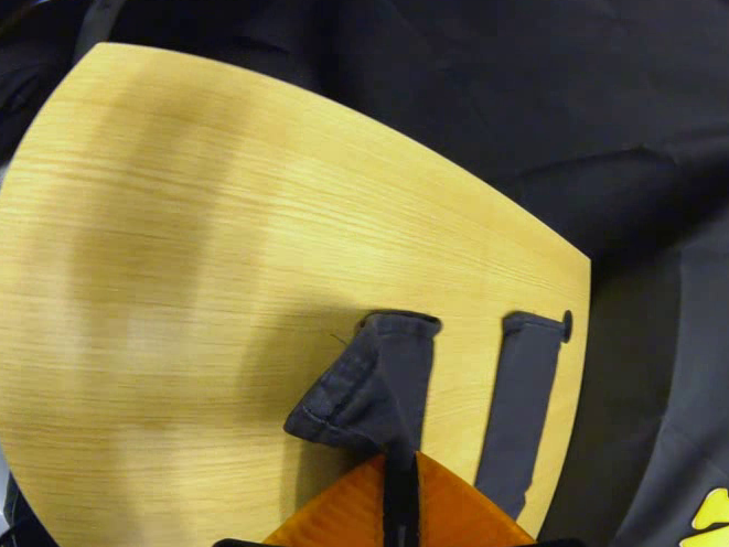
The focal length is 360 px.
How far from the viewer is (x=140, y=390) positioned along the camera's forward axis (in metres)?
0.142

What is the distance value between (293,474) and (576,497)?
2.275 ft

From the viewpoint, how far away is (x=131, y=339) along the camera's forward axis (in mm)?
143

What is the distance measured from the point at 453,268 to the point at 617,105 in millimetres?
522

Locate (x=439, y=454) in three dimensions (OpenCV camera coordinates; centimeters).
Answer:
(6.8, 19.3, 28.5)

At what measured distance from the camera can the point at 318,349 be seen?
21.1 centimetres

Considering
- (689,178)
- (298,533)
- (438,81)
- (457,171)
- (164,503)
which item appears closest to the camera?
(298,533)

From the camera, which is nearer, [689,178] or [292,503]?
[292,503]

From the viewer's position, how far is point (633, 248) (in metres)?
0.527

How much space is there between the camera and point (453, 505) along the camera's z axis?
0.293 feet

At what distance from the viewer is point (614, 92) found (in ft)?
1.396

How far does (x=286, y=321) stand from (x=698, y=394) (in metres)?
0.650

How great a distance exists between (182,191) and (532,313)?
383 millimetres

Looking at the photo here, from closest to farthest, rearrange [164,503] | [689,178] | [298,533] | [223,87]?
[298,533] < [164,503] < [223,87] < [689,178]

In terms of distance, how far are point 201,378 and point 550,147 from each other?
2.373ft

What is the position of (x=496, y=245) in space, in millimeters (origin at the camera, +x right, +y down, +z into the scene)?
(137, -36, 351)

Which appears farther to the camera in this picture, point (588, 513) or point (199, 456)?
point (588, 513)

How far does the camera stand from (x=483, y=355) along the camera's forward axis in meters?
0.332

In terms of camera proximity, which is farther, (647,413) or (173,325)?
(647,413)

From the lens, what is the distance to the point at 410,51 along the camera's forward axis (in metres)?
0.579

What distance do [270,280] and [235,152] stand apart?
87mm

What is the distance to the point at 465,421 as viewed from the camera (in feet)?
1.024

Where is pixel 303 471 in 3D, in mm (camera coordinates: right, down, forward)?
(-44, 144, 194)
